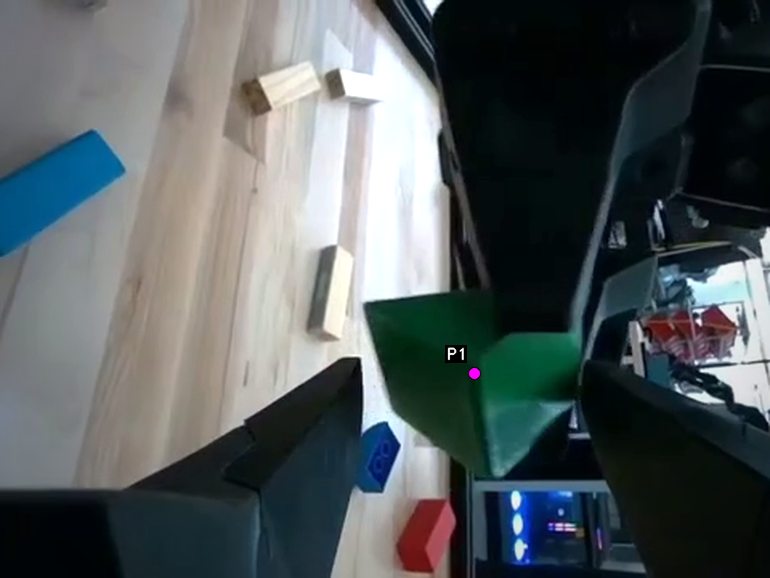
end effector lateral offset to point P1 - Left: 0.4 centimetres
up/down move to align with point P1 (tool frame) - Up: 1.2 centimetres
